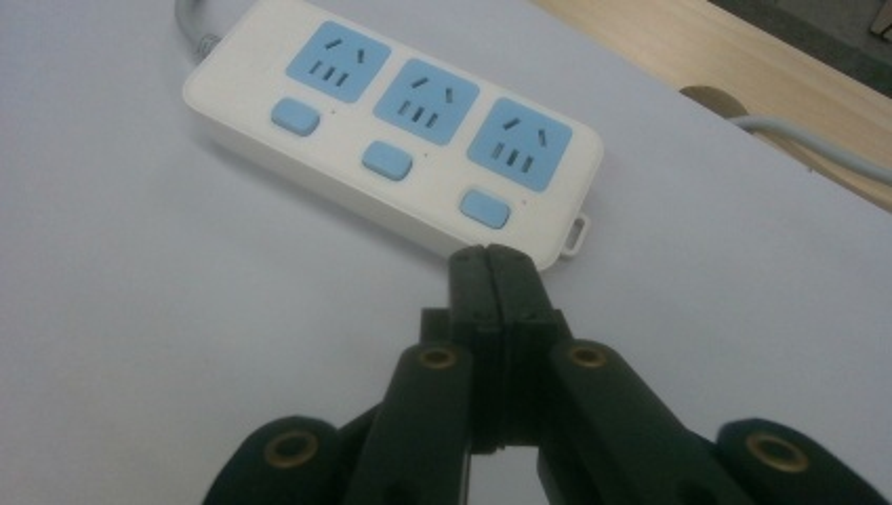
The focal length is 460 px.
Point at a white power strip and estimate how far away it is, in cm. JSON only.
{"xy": [463, 165], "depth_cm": 18.0}
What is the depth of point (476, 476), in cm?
16.9
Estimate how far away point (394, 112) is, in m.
0.186
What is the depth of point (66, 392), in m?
0.171
